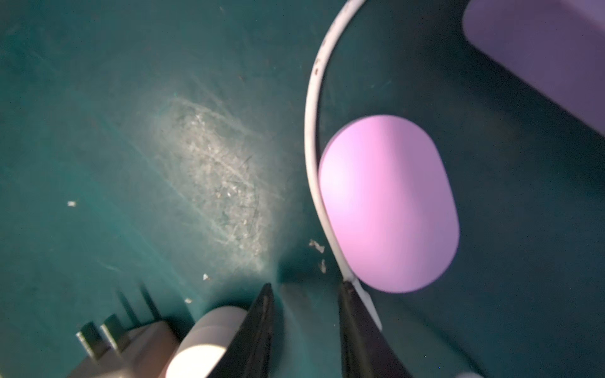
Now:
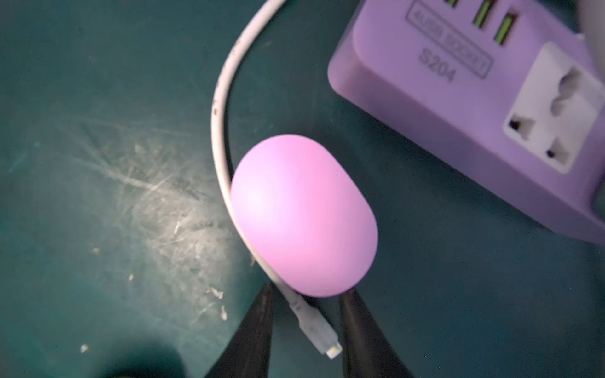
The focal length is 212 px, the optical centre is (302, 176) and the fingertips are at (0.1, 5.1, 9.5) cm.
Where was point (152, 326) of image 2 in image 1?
[259, 268]
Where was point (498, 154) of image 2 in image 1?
out of view
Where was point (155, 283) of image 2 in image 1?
[265, 230]
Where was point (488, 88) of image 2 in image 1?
out of view
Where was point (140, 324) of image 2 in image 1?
[250, 264]
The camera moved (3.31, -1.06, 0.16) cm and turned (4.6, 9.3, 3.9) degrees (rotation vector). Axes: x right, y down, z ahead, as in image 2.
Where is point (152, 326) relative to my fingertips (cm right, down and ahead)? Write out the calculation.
Same point in image 1: (259, 268)
Lens distortion: small
Without the rotation = (259, 268) rotated by (-4.6, -9.3, -3.9) degrees = (227, 298)
Shift in x = 227 - 152 = 75 px
Pixels from centre = 227 - 302 = -75 px
Depth = (focal length · move right - pixels from centre · move ahead) / shift = (212 · 3.31 - (-75) · 0.16) / 75 = (701.72 - (-12)) / 75 = 713.72 / 75 = 9.5 cm
Right of the camera ≈ -6.8 cm
Down from the camera ≈ 6.3 cm
Offset = (right, down, depth) - fingertips = (-6.8, 6.3, 9.5) - (0.1, 5.1, 9.5) = (-6.9, 1.2, 0.0) cm
Between the fingers? no
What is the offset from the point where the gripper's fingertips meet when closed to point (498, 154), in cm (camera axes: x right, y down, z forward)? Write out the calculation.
Same point in image 1: out of view, so can't triangulate
Depth ≈ 8.0 cm
Right of the camera = (x - centre x) · depth / focal length = (498 - 302) · 8.0 / 212 = 7.4 cm
Down from the camera = (y - centre y) · depth / focal length = (154 - 176) · 8.0 / 212 = -0.8 cm
Offset = (right, down, depth) - fingertips = (7.4, -0.8, 8.0) - (0.1, 5.1, 9.5) = (7.3, -5.9, -1.5) cm
Between the fingers? no
